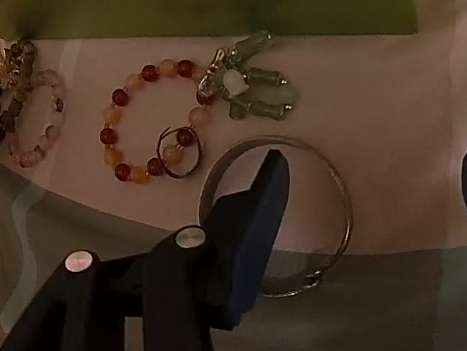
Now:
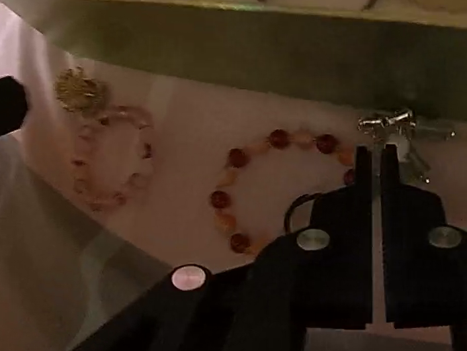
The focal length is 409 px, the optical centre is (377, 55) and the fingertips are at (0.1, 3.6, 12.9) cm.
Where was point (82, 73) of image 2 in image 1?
[11, 53]
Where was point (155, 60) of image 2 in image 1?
[64, 27]
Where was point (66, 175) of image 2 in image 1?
[1, 143]
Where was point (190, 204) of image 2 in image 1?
[88, 145]
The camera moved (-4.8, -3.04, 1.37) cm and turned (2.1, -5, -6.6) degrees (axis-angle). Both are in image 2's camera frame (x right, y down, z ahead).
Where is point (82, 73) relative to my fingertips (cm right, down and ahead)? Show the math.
In image 1: (11, 53)
Lens distortion: too large to triangulate
Depth ≈ 18.9 cm
Right of the camera ≈ -16.9 cm
Down from the camera ≈ 1.0 cm
From the fingertips = (right, down, depth) - fingertips = (-16.9, 1.0, 18.9) - (0.1, 3.6, 12.9) = (-17.0, -2.6, 6.0) cm
Between the fingers? no
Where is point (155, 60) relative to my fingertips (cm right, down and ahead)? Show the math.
In image 1: (64, 27)
Lens distortion: too large to triangulate
Depth ≈ 16.2 cm
Right of the camera ≈ -9.8 cm
Down from the camera ≈ 0.2 cm
From the fingertips = (right, down, depth) - fingertips = (-9.8, 0.2, 16.2) - (0.1, 3.6, 12.9) = (-9.9, -3.4, 3.3) cm
Between the fingers? no
